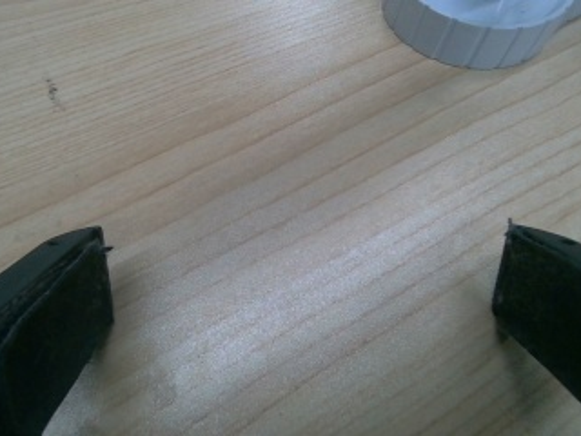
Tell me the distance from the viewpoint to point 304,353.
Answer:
Depth: 4 inches.
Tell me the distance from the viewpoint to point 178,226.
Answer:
Depth: 4 inches.
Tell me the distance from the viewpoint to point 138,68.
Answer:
Depth: 5 inches.
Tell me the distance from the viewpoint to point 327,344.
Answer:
Depth: 4 inches.
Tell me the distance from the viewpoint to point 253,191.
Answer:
Depth: 4 inches.
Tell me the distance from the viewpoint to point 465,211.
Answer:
Depth: 4 inches.
